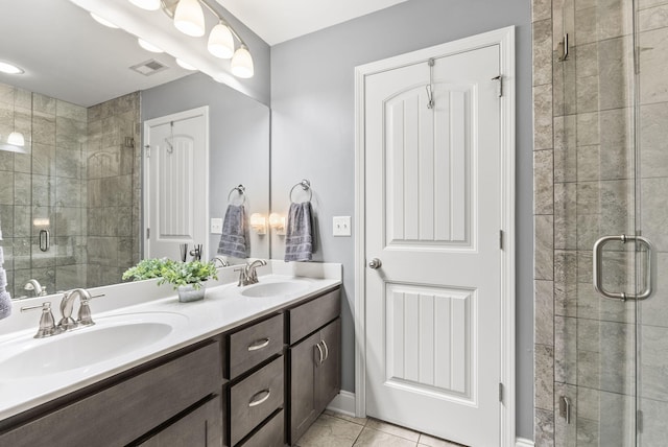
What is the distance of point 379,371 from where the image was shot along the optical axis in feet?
6.01

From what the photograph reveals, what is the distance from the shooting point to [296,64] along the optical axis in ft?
6.93

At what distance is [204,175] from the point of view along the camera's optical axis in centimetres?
178

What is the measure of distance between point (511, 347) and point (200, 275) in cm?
154

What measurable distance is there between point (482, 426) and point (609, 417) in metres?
0.61

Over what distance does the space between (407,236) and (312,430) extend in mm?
1214

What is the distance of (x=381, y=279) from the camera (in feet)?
5.98

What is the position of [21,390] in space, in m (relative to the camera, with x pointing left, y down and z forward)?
(0.69, 0.37, 0.69)

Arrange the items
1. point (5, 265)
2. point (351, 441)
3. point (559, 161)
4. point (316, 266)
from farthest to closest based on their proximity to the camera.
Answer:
point (316, 266)
point (351, 441)
point (559, 161)
point (5, 265)

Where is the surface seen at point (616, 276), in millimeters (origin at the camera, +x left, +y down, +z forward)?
(-965, 180, 1067)

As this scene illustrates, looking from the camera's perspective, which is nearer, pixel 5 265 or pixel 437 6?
pixel 5 265

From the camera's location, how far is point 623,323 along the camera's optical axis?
1.03 m

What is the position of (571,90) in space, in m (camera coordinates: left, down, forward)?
(-1.00, -0.56, 1.32)

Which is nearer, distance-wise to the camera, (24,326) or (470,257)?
(24,326)

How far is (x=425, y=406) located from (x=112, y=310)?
1.62 meters

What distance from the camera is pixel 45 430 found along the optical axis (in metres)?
0.67

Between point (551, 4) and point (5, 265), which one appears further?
point (551, 4)

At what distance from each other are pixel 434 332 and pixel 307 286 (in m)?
0.74

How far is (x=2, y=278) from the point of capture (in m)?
0.87

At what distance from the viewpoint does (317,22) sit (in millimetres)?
1972

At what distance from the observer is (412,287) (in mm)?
1751

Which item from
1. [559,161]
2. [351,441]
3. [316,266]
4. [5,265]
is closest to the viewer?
[5,265]

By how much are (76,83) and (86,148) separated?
0.86 feet
